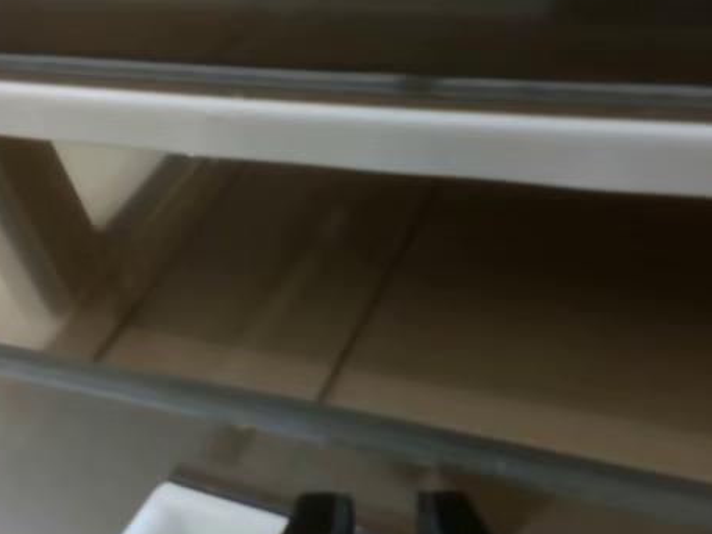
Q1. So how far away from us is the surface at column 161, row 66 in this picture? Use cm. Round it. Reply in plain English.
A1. The surface at column 161, row 66 sits 15 centimetres from the camera.

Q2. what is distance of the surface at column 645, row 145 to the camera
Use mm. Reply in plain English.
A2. The camera sees the surface at column 645, row 145 at a depth of 125 millimetres.

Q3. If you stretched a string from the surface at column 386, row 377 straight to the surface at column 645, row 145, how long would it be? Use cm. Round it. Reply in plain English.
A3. The straight-line distance between the surface at column 386, row 377 and the surface at column 645, row 145 is 13 centimetres.

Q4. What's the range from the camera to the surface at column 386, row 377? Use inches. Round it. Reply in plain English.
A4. The distance from the camera to the surface at column 386, row 377 is 10 inches.

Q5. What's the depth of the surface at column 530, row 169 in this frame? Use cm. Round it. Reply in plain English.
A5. In camera coordinates, the surface at column 530, row 169 has a depth of 13 centimetres.

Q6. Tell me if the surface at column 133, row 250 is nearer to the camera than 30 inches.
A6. Yes.

